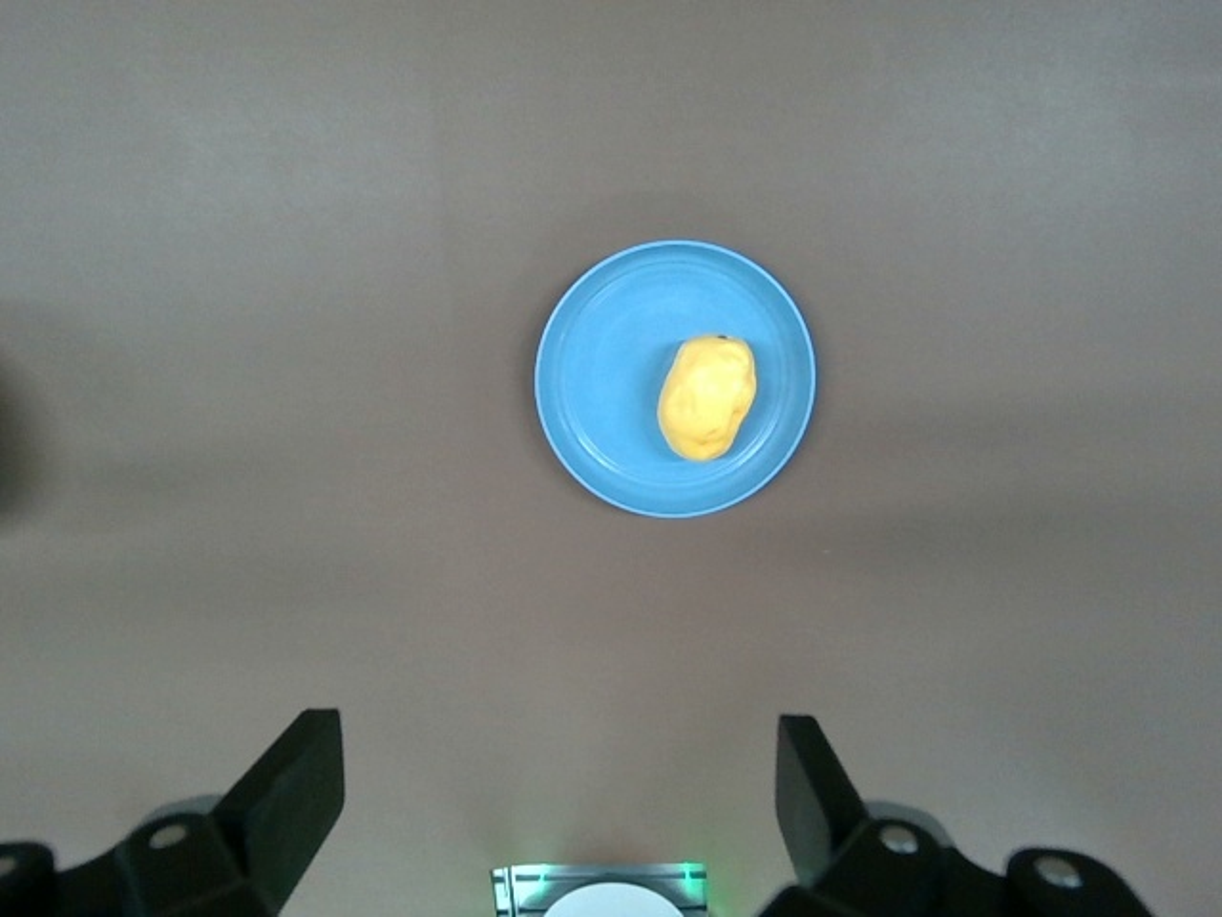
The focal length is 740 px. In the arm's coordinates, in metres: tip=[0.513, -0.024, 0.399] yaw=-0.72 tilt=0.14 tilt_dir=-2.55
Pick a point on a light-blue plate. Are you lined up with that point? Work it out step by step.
Light-blue plate: at (617, 329)
Spot straight below the gripper: (614, 411)
Offset right in the image ≈ 0.002 m
Offset up in the image ≈ 0.059 m
Image right, in the arm's axes = (cos(yaw), sin(yaw)) = (cos(-0.72), sin(-0.72)) = (0.752, -0.659)
Image up, in the arm's axes = (-sin(yaw), cos(yaw)) = (0.659, 0.752)
Move = offset right * image right + offset up * image up = 0.002 * (0.752, -0.659) + 0.059 * (0.659, 0.752) = (0.040, 0.043) m
Goal = tip + move = (0.513, -0.024) + (0.040, 0.043) = (0.553, 0.019) m
Length of the move = sqrt(0.040^2 + 0.043^2) = 0.059 m
Lined up (within 0.02 m)? 0.059 >= 0.02, so no
